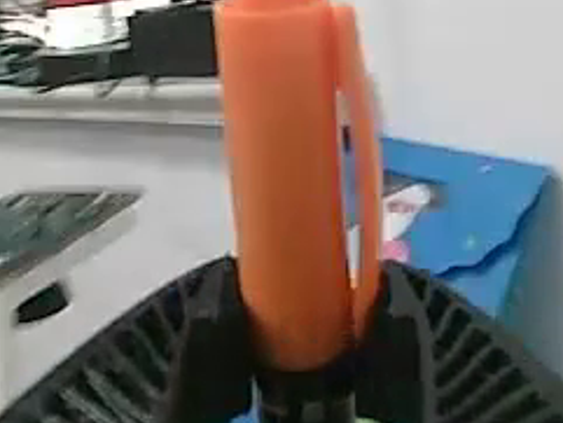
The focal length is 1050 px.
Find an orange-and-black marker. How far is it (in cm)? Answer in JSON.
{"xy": [286, 45], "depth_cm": 11.5}
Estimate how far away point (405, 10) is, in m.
0.627
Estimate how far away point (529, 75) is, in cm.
56.3
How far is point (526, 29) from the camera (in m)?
0.559
